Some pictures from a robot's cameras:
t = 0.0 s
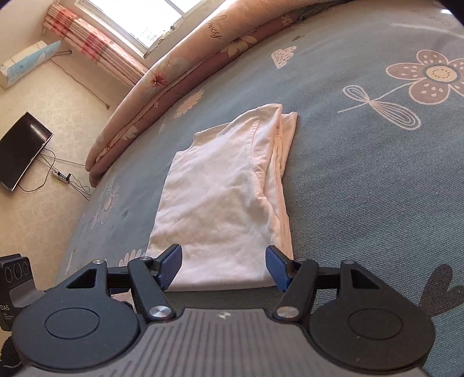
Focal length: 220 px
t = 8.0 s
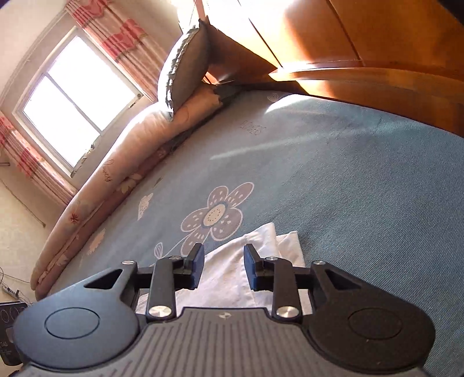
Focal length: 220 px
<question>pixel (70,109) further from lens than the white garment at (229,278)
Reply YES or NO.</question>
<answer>YES</answer>
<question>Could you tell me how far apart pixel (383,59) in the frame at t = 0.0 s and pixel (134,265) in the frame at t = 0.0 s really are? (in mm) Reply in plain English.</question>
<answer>Straight-line distance, pixel (383,59) in the frame at t = 0.0 s to pixel (134,265) in the frame at t = 0.0 s: 379 mm.</answer>
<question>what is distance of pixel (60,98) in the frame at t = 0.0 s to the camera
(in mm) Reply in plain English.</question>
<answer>The camera's distance to pixel (60,98) in the frame at t = 0.0 s comes out to 1741 mm.</answer>
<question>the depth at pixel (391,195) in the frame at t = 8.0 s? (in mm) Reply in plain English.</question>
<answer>The distance between the lens and pixel (391,195) in the frame at t = 8.0 s is 135 mm.</answer>
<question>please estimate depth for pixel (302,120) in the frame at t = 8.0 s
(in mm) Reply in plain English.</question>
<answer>Pixel (302,120) in the frame at t = 8.0 s sits 276 mm from the camera.</answer>
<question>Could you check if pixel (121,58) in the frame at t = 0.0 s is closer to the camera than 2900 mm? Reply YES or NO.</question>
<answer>YES</answer>
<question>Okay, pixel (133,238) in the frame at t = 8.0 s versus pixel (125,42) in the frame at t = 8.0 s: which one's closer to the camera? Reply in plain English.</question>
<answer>When pixel (133,238) in the frame at t = 8.0 s and pixel (125,42) in the frame at t = 8.0 s are compared by distance to the camera, the closer is pixel (133,238) in the frame at t = 8.0 s.</answer>
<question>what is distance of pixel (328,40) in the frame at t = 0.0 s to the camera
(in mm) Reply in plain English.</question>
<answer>The camera sees pixel (328,40) in the frame at t = 0.0 s at a depth of 322 mm.</answer>
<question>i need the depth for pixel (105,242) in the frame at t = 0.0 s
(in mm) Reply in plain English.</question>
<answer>Pixel (105,242) in the frame at t = 0.0 s is at a depth of 541 mm.</answer>
